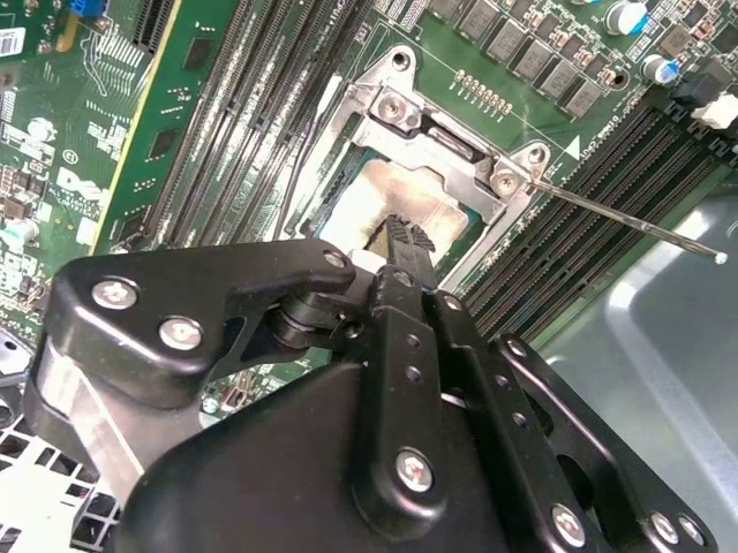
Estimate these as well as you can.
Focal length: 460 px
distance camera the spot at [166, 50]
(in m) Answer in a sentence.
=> From the lens, the spot at [166, 50] is about 0.113 metres away.
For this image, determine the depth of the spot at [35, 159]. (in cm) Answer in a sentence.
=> Along the camera's viewing axis, the spot at [35, 159] is 16.2 centimetres out.
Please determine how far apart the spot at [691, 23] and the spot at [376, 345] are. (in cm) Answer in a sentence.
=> As the crow flies, the spot at [691, 23] to the spot at [376, 345] is 13.7 centimetres.
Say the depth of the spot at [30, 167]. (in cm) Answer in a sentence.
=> In camera coordinates, the spot at [30, 167] has a depth of 16.4 centimetres.
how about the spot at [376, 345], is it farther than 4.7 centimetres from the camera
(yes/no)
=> yes
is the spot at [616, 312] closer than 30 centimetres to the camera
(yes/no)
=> yes
